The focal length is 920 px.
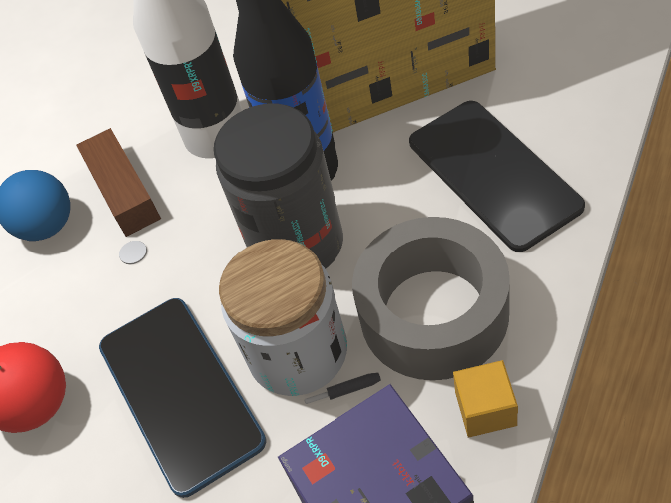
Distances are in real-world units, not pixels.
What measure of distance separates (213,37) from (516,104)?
0.270 meters

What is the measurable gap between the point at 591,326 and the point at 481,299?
0.753 meters

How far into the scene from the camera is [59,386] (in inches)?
26.76

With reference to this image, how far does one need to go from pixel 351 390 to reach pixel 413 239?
0.121 m

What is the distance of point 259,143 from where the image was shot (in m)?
0.652

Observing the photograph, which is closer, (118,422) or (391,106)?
(118,422)

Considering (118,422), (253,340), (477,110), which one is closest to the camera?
(253,340)

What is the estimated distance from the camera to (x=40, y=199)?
762mm

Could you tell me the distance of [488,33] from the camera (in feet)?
2.621

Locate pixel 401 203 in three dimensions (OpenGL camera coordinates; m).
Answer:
(0.056, 0.040, -0.769)

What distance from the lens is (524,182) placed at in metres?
0.751

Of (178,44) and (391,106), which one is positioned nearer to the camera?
(178,44)

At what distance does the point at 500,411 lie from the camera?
61.6 cm

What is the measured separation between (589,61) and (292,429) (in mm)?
430

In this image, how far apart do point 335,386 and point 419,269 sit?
0.118 meters

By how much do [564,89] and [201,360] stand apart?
1.300 ft

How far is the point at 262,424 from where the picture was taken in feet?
2.211

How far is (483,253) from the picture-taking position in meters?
0.671

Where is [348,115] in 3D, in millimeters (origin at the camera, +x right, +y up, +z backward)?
(12, 120, -815)

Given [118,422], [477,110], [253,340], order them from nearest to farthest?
[253,340] → [118,422] → [477,110]

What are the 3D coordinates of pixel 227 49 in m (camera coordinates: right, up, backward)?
(-0.106, 0.198, -0.908)

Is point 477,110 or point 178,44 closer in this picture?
point 178,44

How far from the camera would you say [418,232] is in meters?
0.691
